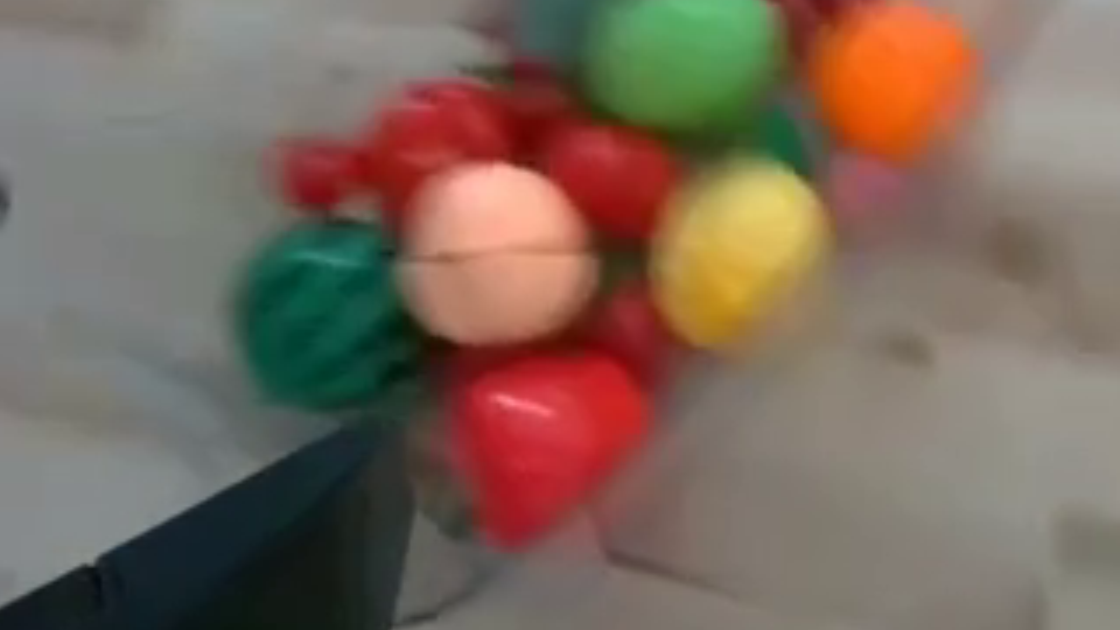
Operator: Can you estimate how wide the peach-coloured ball at (495, 250) actually is? No need to be exact.
Robot: 5 centimeters
Operator: Distance of the striped dark green watermelon at (323, 330) relative to the peach-coloured ball at (495, 250)? No need to be exact.
Robot: 6 centimeters
Operator: How far does the camera sit from the peach-coloured ball at (495, 250)? No need to be exact.
Robot: 31 centimeters
Operator: What's the depth of the striped dark green watermelon at (323, 330) in this frame? No need to be exact.
Robot: 33 centimeters
